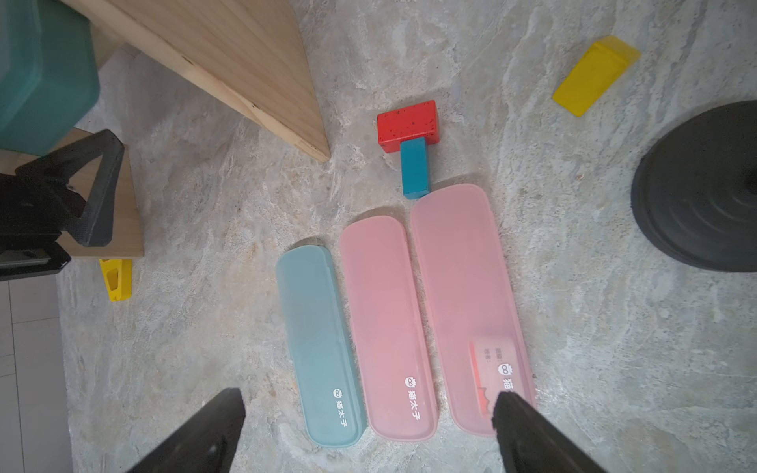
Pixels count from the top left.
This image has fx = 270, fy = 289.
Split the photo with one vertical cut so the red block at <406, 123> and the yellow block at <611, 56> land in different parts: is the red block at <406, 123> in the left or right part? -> left
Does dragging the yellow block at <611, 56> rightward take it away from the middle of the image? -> yes
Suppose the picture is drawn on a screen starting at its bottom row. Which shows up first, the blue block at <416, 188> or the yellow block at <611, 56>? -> the blue block
